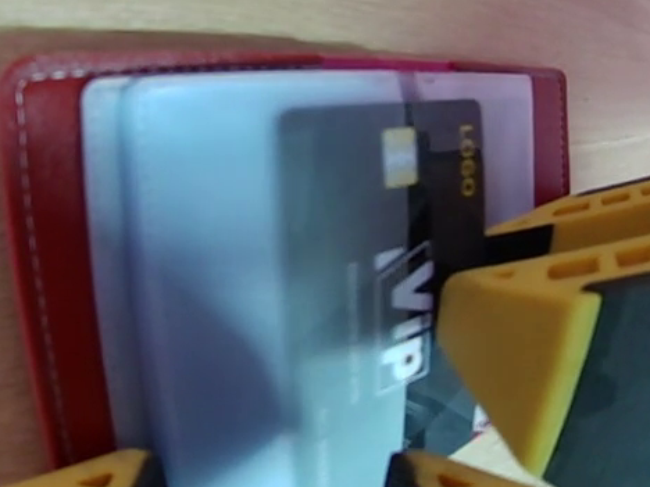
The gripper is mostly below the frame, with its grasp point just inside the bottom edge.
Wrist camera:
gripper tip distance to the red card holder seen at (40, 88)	3 inches
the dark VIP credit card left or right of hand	Right
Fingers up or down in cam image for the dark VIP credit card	Up
